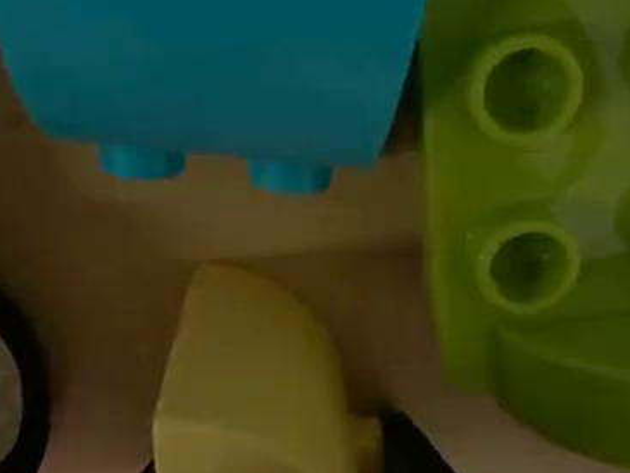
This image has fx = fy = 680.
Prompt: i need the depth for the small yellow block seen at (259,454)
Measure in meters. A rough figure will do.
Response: 0.07 meters

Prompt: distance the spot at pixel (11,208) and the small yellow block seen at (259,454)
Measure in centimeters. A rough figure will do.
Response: 5 centimeters

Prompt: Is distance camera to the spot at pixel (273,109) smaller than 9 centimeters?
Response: yes

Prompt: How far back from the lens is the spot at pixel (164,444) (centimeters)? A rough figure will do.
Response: 6 centimeters

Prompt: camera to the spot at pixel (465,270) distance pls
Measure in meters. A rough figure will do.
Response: 0.07 meters

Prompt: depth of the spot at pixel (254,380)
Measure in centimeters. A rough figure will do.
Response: 7 centimeters

